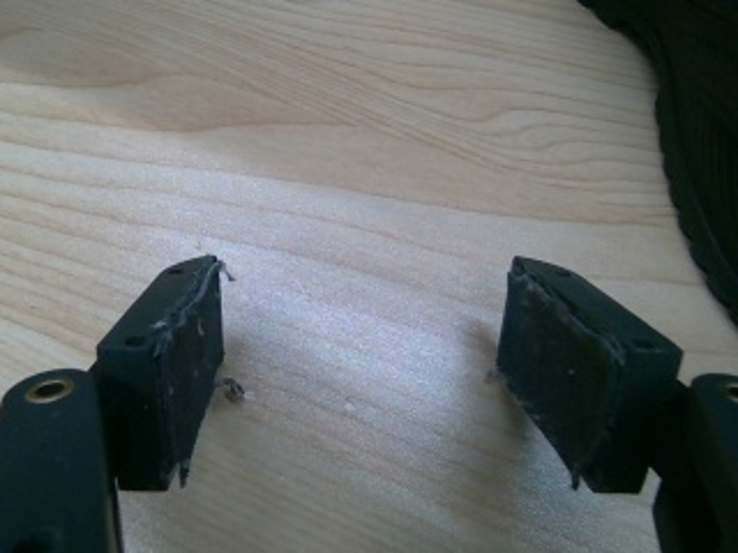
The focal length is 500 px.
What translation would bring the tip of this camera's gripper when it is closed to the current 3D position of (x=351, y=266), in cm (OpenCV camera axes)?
(-0.2, -0.9, 0.5)

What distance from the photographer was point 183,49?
0.150 m

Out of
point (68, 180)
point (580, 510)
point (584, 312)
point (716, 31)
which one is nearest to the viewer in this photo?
point (584, 312)

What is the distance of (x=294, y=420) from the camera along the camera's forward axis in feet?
0.326

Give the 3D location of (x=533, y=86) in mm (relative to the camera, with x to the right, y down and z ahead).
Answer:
(48, -56, 153)

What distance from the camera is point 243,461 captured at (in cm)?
9.4

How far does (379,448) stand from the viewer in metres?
0.098

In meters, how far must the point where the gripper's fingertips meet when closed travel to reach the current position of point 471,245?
0.031

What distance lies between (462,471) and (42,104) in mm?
146

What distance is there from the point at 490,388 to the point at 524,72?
10.0 centimetres

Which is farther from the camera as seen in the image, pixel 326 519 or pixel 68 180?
pixel 68 180

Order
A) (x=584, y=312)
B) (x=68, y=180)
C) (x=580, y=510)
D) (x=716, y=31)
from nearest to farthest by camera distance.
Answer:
(x=584, y=312) < (x=580, y=510) < (x=68, y=180) < (x=716, y=31)

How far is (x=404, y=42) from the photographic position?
15.8 centimetres

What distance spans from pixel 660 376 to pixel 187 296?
6.5cm

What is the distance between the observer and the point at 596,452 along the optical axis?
0.228 ft

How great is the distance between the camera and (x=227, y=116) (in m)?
0.138

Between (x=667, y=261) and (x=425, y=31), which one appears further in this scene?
(x=425, y=31)

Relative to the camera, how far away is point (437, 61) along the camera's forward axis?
155 mm

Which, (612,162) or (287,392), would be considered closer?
(287,392)

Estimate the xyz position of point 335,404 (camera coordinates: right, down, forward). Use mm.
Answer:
(-7, 26, 102)

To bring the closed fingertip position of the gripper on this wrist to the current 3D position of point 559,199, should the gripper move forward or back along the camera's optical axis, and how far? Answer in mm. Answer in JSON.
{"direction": "forward", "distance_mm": 20}

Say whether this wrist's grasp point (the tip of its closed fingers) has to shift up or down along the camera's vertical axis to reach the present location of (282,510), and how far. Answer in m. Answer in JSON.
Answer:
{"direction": "down", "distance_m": 0.037}

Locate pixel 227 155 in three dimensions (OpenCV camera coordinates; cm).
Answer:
(-3.8, -3.2, 13.1)

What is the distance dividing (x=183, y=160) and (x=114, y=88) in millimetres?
37

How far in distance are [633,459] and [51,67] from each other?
17.3 centimetres

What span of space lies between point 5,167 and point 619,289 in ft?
0.513

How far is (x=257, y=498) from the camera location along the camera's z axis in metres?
0.092
